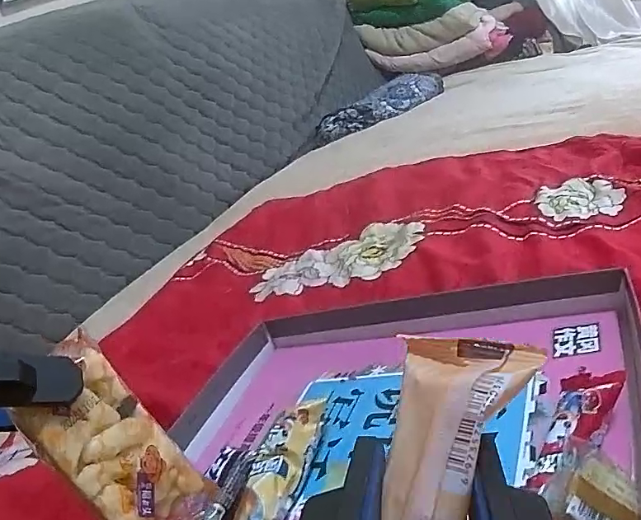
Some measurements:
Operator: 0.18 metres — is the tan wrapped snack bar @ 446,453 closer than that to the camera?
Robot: yes
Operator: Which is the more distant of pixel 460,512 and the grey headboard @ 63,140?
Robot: The grey headboard @ 63,140 is further away.
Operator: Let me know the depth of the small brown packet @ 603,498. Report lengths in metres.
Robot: Around 0.147 metres.
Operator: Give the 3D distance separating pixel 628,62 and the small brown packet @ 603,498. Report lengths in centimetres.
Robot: About 129.3 centimetres apart.
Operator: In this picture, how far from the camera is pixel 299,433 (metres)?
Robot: Somewhere near 0.281 metres.
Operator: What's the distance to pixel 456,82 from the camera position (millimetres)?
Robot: I'd estimate 1516 millimetres.
